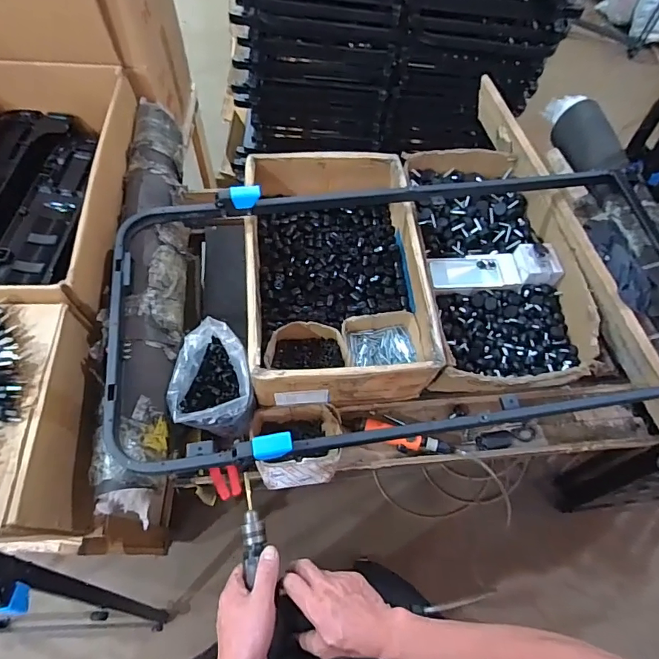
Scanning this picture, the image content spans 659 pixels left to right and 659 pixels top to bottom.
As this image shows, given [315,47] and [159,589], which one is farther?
[315,47]

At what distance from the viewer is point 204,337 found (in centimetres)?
80.5

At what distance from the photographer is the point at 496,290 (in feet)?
3.261

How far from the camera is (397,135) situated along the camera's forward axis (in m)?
2.073

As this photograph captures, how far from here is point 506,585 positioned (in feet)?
4.547

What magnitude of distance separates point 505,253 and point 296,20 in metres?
1.044

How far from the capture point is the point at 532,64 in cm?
158.2

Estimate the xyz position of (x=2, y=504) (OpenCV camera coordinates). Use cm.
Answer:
(-43.3, 23.2, 58.7)

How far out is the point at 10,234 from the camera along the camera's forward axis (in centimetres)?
89.2

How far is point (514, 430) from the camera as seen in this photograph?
956 millimetres

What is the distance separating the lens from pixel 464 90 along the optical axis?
190.6cm

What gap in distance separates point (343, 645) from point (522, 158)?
1.069 meters

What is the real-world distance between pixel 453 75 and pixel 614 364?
1.459 m

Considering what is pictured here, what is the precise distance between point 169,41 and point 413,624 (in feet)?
4.342

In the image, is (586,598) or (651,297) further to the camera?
(586,598)

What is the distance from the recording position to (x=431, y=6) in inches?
54.29

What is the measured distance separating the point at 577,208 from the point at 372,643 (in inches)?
38.64

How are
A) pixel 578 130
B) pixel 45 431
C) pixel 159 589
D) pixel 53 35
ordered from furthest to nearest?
pixel 159 589, pixel 578 130, pixel 53 35, pixel 45 431

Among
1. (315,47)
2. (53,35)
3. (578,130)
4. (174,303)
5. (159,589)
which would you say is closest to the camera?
(174,303)

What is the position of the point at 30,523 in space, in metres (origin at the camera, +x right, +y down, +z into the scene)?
(-0.407, 0.264, 0.602)

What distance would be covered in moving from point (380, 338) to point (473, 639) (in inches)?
23.01

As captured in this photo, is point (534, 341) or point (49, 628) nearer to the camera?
point (534, 341)

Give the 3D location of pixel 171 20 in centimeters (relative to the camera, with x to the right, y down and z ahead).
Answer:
(-39.4, -76.8, 110.1)
